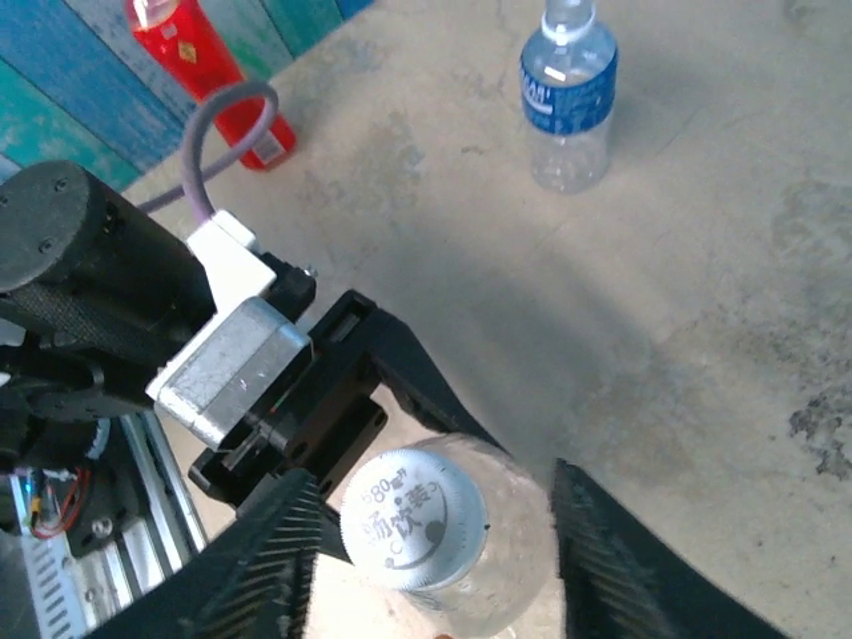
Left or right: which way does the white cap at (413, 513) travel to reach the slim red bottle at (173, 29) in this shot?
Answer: Left
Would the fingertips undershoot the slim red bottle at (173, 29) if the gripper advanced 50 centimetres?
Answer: No
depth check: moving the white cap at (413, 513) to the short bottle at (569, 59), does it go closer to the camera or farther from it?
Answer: Farther
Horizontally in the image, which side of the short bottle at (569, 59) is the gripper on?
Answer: Left
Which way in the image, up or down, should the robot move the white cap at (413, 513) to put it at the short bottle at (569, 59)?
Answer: Up
